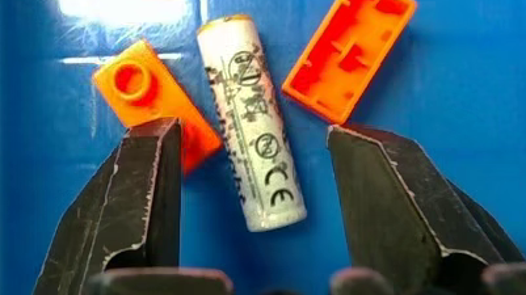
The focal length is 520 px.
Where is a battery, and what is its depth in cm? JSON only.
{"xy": [230, 42], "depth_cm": 11.7}
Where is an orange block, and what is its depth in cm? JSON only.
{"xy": [370, 15], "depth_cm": 11.7}
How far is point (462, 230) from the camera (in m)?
0.070
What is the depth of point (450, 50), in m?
0.125
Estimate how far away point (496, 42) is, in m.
0.125
